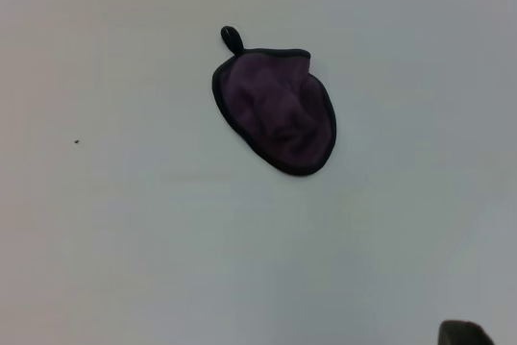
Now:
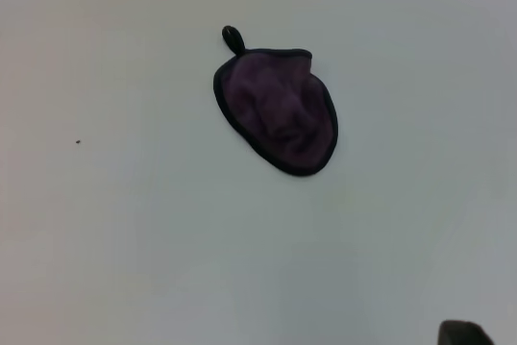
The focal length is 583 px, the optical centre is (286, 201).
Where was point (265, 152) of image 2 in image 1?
[264, 152]
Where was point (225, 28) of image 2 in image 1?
[224, 28]
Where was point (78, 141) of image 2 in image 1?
[76, 141]
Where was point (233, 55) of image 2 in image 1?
[231, 55]
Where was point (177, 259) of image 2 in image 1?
[175, 260]
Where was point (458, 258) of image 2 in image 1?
[458, 258]
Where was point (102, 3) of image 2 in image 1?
[100, 3]
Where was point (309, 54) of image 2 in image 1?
[308, 54]
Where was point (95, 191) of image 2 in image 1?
[93, 191]
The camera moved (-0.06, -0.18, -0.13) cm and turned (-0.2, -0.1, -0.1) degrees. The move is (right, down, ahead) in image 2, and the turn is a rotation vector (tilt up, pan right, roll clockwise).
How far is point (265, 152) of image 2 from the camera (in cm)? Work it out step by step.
In image 1: (264, 152)
Lens distortion: small
Without the rotation = (264, 152) rotated by (0.2, 0.1, 0.1) degrees = (265, 150)
Disparity in y = 150 − 152 = -2 px, too small to triangulate
Depth ≈ 58.2 cm
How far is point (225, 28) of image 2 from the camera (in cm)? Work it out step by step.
In image 1: (224, 28)
Lens distortion: small
Without the rotation = (224, 28) rotated by (0.2, 0.1, 0.1) degrees = (225, 26)
Disparity in y = 26 − 28 = -2 px, too small to triangulate
Depth ≈ 66.7 cm
